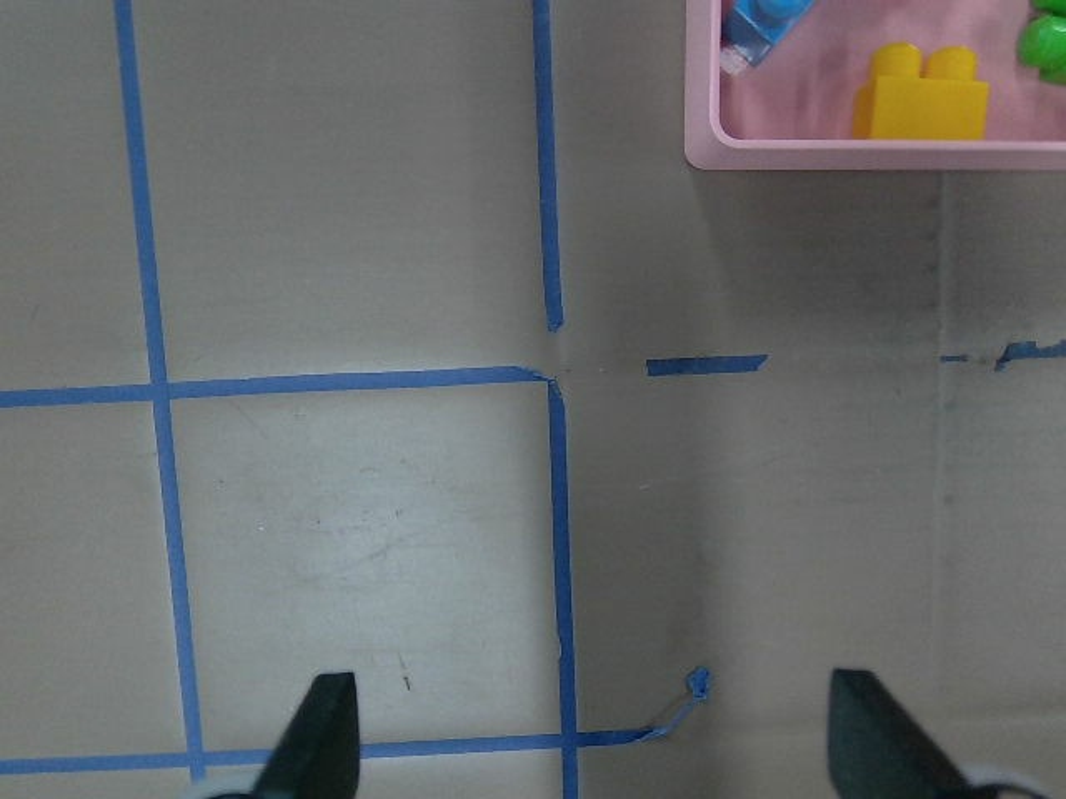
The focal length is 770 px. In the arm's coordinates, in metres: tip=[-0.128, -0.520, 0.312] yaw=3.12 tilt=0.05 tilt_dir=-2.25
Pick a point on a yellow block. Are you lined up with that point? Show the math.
Yellow block: pixel (923, 100)
Going straight down, the gripper lands at: (546, 457)
Gap right in the picture ~ 0.211 m
Gap up in the picture ~ 0.201 m
Picture right, in the arm's axes = (cos(yaw), sin(yaw)) = (cos(3.12), sin(3.12)) = (-1.000, 0.022)
Picture up, in the arm's axes = (-sin(yaw), cos(yaw)) = (-0.022, -1.000)
Move = gap right * picture right + gap up * picture up = 0.211 * (-1.000, 0.022) + 0.201 * (-0.022, -1.000) = (-0.215, -0.196) m
Target = tip + move = (-0.128, -0.520) + (-0.215, -0.196) = (-0.343, -0.716) m
Length of the move = sqrt((-0.215)**2 + (-0.196)**2) = 0.291 m
Lined up (within 0.02 m)? 0.291 >= 0.02, so no
